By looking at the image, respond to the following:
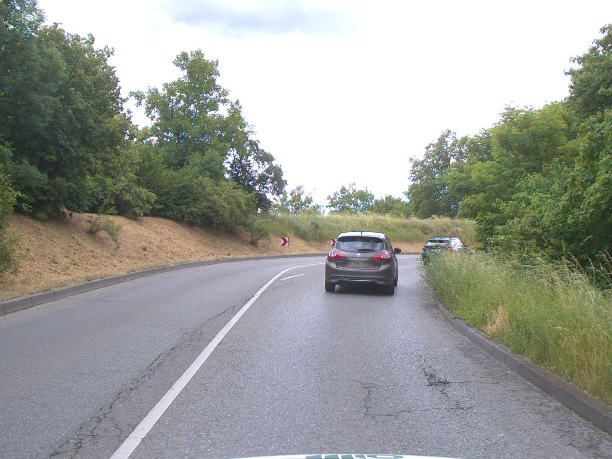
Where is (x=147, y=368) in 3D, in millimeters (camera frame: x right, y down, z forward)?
(-1693, 1422, 6665)

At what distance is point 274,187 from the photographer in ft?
147

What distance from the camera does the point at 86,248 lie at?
67.0ft

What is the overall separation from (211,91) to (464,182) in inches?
892

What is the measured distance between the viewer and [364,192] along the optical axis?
7966 cm

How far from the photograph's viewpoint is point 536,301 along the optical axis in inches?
282

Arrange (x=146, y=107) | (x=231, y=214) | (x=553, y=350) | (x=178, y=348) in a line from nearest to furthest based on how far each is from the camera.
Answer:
(x=553, y=350), (x=178, y=348), (x=231, y=214), (x=146, y=107)

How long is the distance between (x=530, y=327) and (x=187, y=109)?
108ft

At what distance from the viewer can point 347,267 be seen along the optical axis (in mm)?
14827

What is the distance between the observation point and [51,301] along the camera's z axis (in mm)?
11946

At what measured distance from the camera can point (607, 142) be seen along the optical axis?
10582mm

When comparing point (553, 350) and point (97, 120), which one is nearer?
point (553, 350)

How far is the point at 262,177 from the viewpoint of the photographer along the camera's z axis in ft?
148

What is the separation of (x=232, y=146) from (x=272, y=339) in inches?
1320

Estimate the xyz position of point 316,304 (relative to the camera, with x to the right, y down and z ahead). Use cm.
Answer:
(23, 148, 1287)

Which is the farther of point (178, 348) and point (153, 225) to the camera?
point (153, 225)

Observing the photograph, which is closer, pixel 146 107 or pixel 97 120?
pixel 97 120

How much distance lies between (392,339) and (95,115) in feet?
57.4

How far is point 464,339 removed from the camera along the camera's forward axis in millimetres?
9050

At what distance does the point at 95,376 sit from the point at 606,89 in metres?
11.2

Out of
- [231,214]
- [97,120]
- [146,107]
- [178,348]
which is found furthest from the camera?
[146,107]

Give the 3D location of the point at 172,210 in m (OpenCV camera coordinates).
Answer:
(-6.92, -0.95, 32.28)

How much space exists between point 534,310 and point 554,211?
14.5ft
